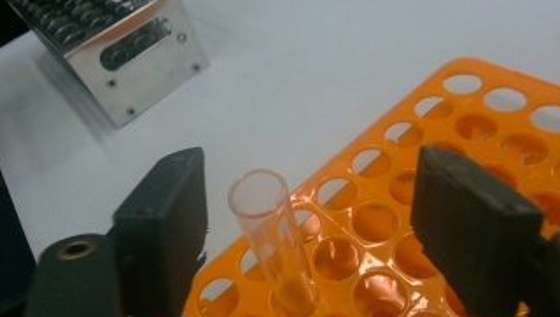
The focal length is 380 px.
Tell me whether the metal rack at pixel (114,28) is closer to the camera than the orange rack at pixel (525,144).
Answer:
No.
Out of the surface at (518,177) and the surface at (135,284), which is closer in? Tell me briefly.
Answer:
The surface at (135,284) sits closer.
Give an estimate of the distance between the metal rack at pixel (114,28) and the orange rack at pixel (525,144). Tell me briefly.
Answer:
It's about 28 cm.
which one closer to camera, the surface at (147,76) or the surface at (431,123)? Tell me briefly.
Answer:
The surface at (431,123).
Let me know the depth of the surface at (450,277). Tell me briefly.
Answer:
Depth: 8 cm.
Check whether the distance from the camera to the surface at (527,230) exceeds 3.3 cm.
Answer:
Yes.
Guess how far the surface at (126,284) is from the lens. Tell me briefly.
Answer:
Around 7 cm.
